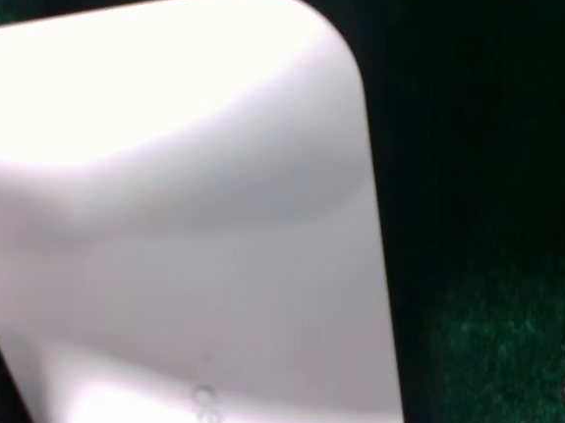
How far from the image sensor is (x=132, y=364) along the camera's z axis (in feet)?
0.279

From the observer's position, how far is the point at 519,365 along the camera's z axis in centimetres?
11.1

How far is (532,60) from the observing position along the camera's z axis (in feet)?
0.311

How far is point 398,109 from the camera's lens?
98mm

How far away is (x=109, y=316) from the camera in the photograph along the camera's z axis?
0.082 m

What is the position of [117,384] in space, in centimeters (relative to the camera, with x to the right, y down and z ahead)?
(-2.4, 2.5, 8.6)

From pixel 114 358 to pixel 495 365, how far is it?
0.075 metres

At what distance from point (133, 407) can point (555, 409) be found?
6.9cm

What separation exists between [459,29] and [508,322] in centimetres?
5.6

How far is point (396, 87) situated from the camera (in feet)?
0.317

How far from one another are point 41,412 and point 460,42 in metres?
0.084

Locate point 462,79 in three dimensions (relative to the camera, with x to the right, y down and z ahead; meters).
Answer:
(0.029, -0.021, 0.096)

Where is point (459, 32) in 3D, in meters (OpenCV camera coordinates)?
(0.028, -0.028, 0.094)

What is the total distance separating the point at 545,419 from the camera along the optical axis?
0.104 metres

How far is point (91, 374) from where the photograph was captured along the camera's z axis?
0.086m

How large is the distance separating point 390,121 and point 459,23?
0.72 inches

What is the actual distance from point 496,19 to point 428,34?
0.011 m

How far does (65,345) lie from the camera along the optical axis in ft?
0.278
